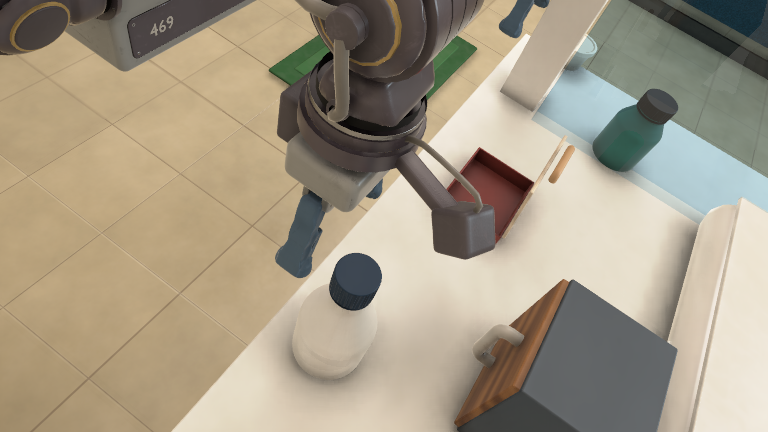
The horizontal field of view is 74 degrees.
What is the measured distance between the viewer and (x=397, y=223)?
70.1 cm

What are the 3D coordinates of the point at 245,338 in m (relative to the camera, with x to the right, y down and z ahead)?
(-0.385, 0.340, 1.416)

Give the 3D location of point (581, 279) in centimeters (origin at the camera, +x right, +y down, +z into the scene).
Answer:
(28.0, 9.0, 72.3)

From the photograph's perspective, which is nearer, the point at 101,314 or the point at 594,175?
the point at 594,175

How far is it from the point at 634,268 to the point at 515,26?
424 mm

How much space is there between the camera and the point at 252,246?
1.576m

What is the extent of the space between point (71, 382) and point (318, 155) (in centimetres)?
130.7

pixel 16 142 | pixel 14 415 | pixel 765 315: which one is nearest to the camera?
pixel 765 315

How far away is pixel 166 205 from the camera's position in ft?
5.194

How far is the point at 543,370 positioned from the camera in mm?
452

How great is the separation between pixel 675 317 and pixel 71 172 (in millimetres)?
1638

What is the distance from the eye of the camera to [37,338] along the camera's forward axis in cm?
129.1

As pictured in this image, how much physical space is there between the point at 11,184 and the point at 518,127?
1469mm

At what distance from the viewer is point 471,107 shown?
0.872m

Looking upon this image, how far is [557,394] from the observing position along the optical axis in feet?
1.451

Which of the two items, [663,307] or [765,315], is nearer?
[765,315]

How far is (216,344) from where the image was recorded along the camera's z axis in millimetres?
1388

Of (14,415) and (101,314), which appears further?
(101,314)

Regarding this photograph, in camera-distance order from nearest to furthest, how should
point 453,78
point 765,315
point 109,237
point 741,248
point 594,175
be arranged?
point 765,315
point 741,248
point 594,175
point 109,237
point 453,78

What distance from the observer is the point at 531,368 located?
0.451 m

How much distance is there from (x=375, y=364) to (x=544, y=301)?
20.2 centimetres

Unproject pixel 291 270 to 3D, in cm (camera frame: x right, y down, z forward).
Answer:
(-6.0, 3.5, 33.0)

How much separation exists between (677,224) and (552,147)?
0.236 meters
